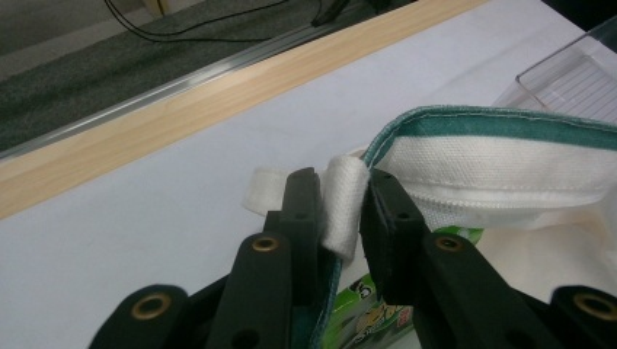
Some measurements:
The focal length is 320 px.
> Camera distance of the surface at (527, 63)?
About 43 centimeters
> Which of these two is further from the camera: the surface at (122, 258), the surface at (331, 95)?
The surface at (331, 95)
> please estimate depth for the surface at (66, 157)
About 31 centimeters
